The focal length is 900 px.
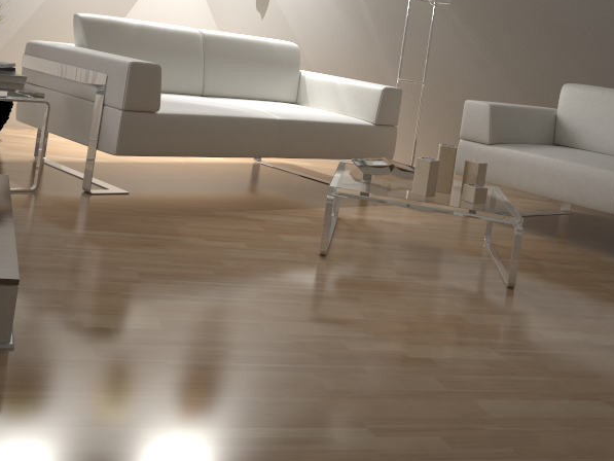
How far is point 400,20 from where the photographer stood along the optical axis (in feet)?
19.6

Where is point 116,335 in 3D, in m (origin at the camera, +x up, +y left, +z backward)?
(-0.24, 0.46, -2.26)

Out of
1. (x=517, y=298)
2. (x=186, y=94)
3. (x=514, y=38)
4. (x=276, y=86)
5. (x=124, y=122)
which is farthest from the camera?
(x=514, y=38)

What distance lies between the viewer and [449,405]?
2173 mm

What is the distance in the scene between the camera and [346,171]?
3.77 m

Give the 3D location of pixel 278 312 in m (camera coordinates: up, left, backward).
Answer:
(-0.22, 0.08, -2.64)

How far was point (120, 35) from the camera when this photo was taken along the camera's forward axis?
168 inches

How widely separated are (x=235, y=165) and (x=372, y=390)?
3.11 meters

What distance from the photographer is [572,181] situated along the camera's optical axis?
13.9 ft

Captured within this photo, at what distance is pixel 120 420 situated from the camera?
1.84 m

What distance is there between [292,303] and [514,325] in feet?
2.26

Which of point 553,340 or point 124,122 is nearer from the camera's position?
point 553,340

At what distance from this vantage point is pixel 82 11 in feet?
17.3

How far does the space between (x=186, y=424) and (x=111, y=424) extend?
14cm

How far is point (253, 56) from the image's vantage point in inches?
192

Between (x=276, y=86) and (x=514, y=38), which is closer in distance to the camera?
(x=276, y=86)

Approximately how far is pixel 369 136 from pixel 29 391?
3065 mm

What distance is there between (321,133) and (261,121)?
404mm

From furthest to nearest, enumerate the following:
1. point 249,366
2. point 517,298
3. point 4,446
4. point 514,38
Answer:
point 514,38
point 517,298
point 249,366
point 4,446

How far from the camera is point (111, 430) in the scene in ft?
5.87

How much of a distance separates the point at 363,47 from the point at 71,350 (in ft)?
13.7

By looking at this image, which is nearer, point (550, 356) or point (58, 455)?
point (58, 455)

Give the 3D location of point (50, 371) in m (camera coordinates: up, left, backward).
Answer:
(-0.29, 0.54, -2.00)
